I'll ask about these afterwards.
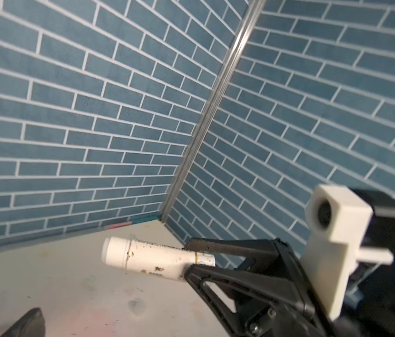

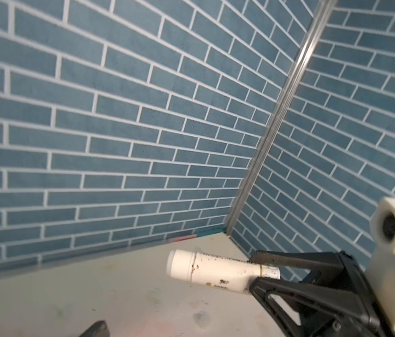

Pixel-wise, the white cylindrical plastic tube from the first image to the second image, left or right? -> right
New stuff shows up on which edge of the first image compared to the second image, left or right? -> right
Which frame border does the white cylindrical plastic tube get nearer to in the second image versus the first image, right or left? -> right
